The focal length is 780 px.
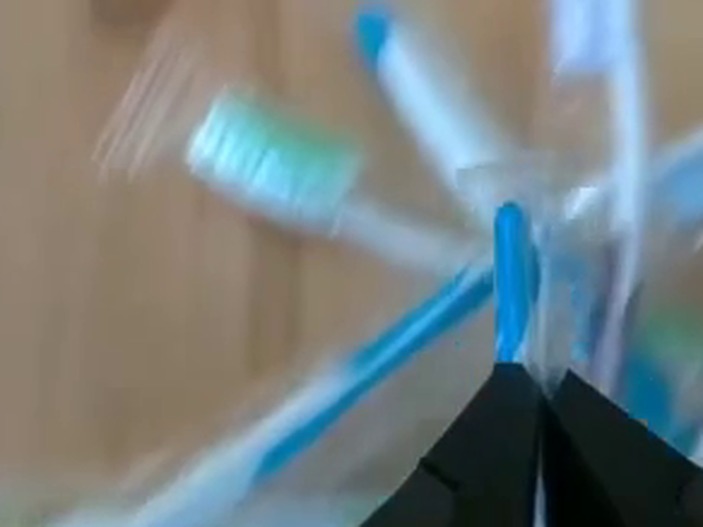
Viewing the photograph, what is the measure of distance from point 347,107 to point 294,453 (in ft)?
0.24

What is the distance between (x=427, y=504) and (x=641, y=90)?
0.15 metres

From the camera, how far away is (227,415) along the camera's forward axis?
15.1 cm

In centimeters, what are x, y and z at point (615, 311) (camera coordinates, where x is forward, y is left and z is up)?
(14.8, -5.2, -1.0)

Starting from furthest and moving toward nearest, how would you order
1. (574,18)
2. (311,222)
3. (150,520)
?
(574,18) → (311,222) → (150,520)

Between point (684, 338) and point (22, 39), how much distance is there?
0.15 m

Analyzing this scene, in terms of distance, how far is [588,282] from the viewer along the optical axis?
14.9 centimetres

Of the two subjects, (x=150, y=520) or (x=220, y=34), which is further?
(x=220, y=34)

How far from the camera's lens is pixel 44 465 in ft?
0.48

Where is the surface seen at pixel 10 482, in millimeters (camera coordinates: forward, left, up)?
(144, 59, -38)

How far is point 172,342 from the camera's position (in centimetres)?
15.4

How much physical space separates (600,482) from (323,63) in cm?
12.7

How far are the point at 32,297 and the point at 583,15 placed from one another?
13.7cm

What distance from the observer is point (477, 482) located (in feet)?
0.23

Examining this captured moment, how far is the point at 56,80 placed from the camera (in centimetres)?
16.6

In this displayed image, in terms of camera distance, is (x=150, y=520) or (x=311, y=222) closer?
(x=150, y=520)

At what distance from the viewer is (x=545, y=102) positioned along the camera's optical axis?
0.18m

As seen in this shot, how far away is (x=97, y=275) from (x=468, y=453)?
100 mm

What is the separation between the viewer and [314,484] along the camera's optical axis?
0.15 meters

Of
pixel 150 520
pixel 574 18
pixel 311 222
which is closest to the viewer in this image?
pixel 150 520

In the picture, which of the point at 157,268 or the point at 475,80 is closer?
the point at 157,268

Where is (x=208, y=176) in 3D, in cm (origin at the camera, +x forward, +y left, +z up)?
(16.4, 2.8, 1.7)

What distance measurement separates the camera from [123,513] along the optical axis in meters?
0.14
